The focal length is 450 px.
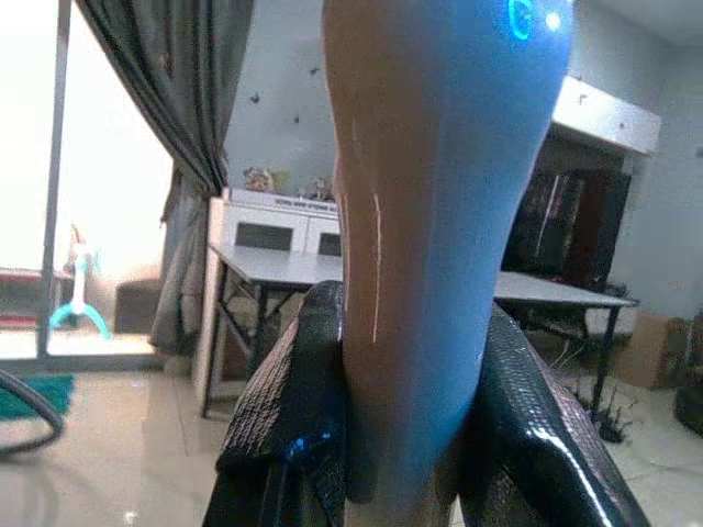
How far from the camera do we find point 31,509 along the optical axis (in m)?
1.012

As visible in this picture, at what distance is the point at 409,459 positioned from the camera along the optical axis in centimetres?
6.5

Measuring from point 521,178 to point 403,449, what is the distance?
0.135ft

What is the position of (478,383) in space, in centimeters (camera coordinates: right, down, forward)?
(1.8, 1.7, 6.4)

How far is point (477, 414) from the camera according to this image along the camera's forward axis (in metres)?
0.063

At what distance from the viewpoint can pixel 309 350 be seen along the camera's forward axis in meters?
0.067

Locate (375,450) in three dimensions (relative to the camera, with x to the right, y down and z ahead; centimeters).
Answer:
(0.3, 2.8, 6.6)

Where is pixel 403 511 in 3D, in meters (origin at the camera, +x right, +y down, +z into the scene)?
(0.007, 0.039, 0.070)

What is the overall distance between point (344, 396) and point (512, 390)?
0.023 metres

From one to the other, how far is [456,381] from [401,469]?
0.017 metres

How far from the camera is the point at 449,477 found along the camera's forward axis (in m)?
0.067

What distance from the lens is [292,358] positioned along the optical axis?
0.066 metres

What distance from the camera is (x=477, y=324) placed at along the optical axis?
58mm

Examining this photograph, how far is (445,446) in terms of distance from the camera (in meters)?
0.064

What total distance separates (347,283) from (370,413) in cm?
1.9

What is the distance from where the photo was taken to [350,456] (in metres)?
0.069
